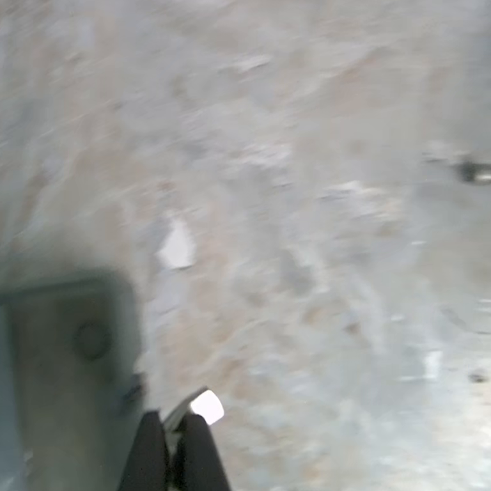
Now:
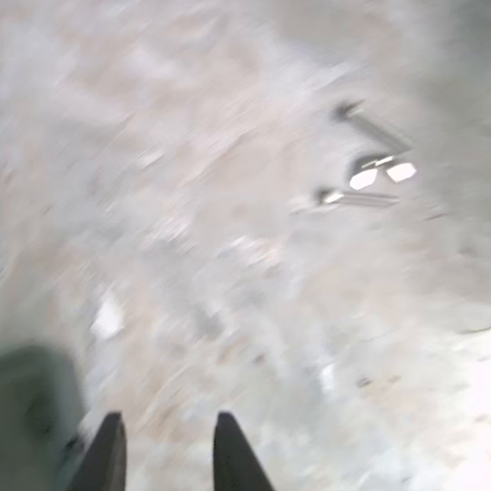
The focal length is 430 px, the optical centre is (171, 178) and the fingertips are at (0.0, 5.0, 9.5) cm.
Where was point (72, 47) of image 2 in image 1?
out of view
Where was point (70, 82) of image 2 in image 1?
out of view
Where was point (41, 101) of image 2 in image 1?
out of view
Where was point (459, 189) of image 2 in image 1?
out of view
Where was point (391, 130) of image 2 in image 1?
out of view
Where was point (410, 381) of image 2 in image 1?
out of view
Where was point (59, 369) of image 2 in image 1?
[120, 298]
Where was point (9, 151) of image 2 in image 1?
[78, 27]
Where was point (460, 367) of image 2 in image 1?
out of view
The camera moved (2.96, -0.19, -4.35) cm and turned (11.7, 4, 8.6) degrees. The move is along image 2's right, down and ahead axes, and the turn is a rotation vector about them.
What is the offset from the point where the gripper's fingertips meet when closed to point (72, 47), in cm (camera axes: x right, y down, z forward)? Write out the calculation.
In image 1: out of view, so can't triangulate
Depth by eye ≈ 27.0 cm
Right of the camera ≈ -6.2 cm
Down from the camera ≈ -7.7 cm
From the fingertips = (right, down, depth) - fingertips = (-6.2, -7.7, 27.0) - (0.0, 5.0, 9.5) = (-6.2, -12.7, 17.5) cm
Is that point where the fingertips would close? no
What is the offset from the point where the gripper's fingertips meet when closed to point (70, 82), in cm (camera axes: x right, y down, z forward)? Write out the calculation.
In image 1: out of view, so can't triangulate
Depth by eye ≈ 26.4 cm
Right of the camera ≈ -6.2 cm
Down from the camera ≈ -5.6 cm
From the fingertips = (right, down, depth) - fingertips = (-6.2, -5.6, 26.4) - (0.0, 5.0, 9.5) = (-6.2, -10.6, 16.9) cm
Is that point where the fingertips would close? no
